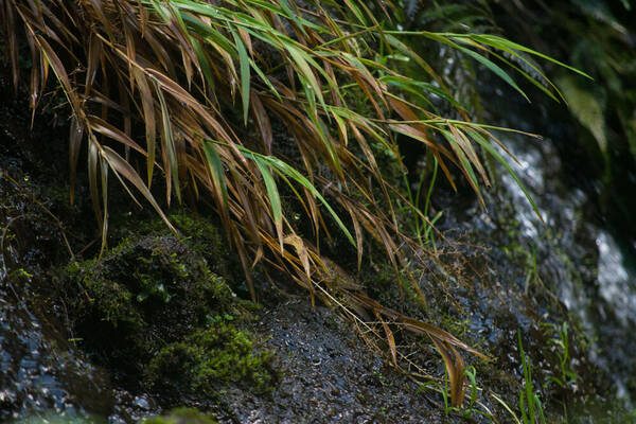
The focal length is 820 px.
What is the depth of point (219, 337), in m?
1.203
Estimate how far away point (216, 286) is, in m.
1.245
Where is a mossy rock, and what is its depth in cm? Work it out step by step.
Pixel: (143, 301)
Opposite edges: (75, 322), (222, 278)
Apparent size = sqrt((222 - 75)^2 + (322 - 278)^2) = 153 px
Real size: about 22.0 cm
Depth = focal length * real size / apparent size = 820 * 22.0 / 153 = 117.9 cm
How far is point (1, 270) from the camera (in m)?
1.079
